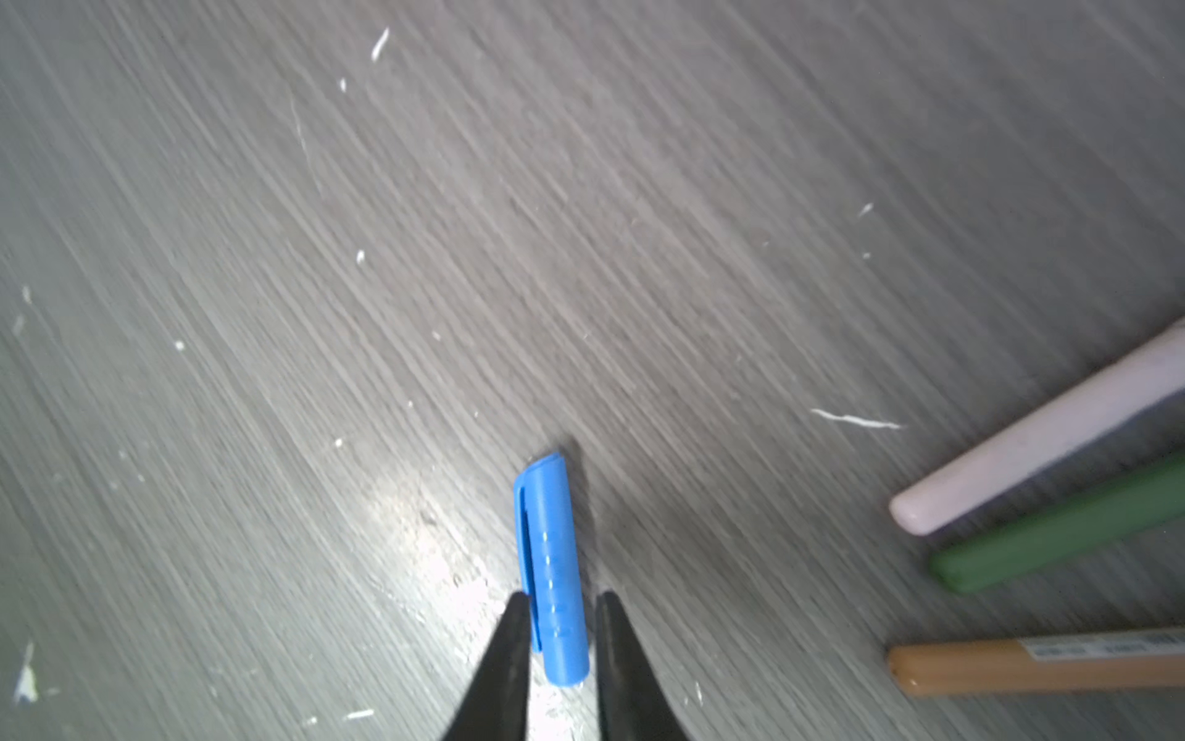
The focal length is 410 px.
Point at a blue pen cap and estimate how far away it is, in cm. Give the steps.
Location: (545, 528)
Endpoints: (521, 574), (578, 567)
Size in pixels = √((578 − 521)² + (574 − 567)²) = 57 px
True size ≈ 1.7 cm
Depth = focal length × true size / size in pixels = 410 × 1.7 / 57 = 12.2 cm
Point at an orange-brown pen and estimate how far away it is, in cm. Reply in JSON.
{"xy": [1043, 654], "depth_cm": 10.3}
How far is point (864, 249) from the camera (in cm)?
11.9
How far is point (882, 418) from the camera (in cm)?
11.7
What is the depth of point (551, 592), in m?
0.114
